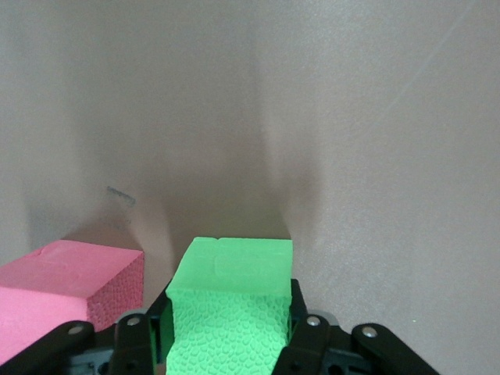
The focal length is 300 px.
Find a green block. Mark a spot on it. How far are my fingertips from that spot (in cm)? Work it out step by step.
Where the fingertips would meet: pixel (233, 305), depth ~ 16.4 cm
Green block: pixel (228, 291), depth ~ 13.1 cm
Ahead = object depth - fingertip depth = 13.1 - 16.4 = -3.3 cm
Right of the fingertips ~ 0.0 cm
Down from the fingertips ~ -1.9 cm
Total distance = sqrt(ahead**2 + right**2 + down**2) = sqrt((-3.3)**2 + 0.0**2 + (-1.9)**2) = 3.8 cm
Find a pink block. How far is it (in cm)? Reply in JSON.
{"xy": [68, 280], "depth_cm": 15.1}
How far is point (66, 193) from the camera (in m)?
0.192
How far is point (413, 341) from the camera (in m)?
0.187
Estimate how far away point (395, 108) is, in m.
0.166
